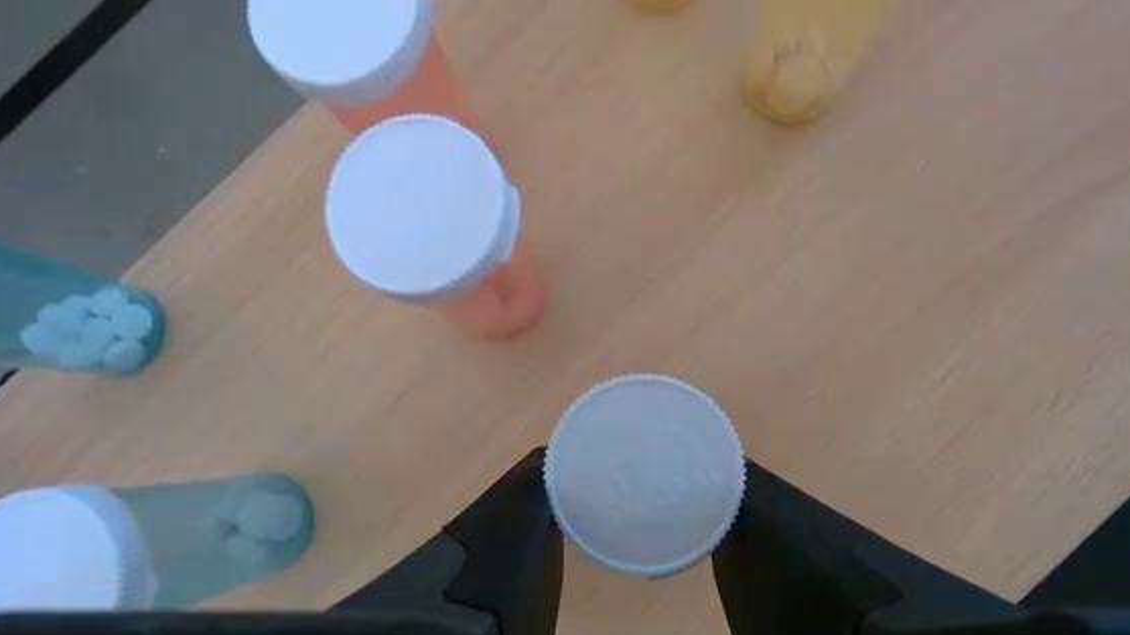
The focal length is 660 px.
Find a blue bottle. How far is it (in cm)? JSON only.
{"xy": [23, 311], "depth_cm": 12.2}
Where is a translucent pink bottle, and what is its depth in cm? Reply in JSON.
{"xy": [347, 47], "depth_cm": 9.3}
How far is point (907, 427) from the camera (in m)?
0.137
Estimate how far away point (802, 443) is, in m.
0.139
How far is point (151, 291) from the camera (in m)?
0.157
